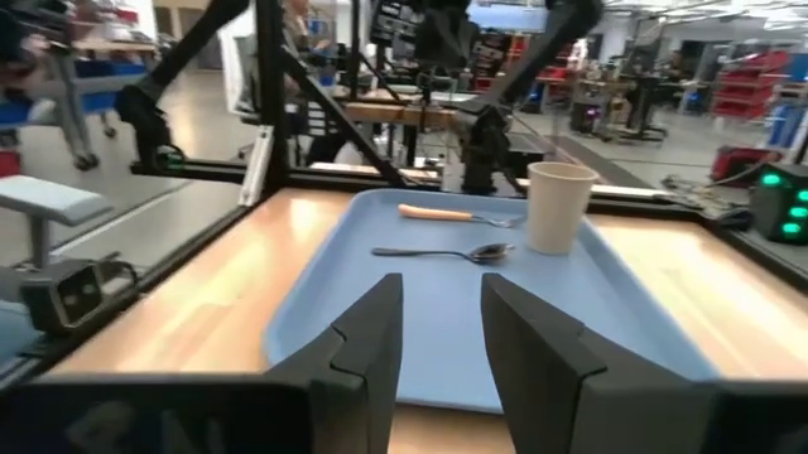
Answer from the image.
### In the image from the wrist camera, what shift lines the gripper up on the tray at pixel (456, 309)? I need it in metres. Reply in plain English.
The in-plane displacement between the gripper axis and the tray at pixel (456, 309) amounts to 0.041 meters to the right and 0.163 meters down.

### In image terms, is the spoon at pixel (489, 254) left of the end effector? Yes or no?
No.

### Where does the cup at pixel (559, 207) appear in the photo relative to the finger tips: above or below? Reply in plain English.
The cup at pixel (559, 207) appears above the finger tips in the photo.

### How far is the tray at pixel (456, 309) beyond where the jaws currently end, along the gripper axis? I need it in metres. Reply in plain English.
The approach depth from the fingertips to the tray at pixel (456, 309) is about 0.248 meters.

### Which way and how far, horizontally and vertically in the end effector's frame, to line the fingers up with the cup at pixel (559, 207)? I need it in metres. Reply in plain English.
To center the cup at pixel (559, 207) on the tool axis, the gripper moves 0.176 meters to the right and 0.097 meters down.

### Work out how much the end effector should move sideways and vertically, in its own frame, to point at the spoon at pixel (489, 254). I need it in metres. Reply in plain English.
Aligning the claw with the spoon at pixel (489, 254) in the tool frame takes 0.095 meters to the right and 0.156 meters down.

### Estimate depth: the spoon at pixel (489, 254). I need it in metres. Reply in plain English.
The depth of the spoon at pixel (489, 254) is 0.502 meters.

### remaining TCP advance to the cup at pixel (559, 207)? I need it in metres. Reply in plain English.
For the fingertips to be even with the cup at pixel (559, 207), the arm must advance 0.366 meters.

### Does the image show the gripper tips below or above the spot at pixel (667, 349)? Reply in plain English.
The gripper tips appear above the spot at pixel (667, 349) in the image.

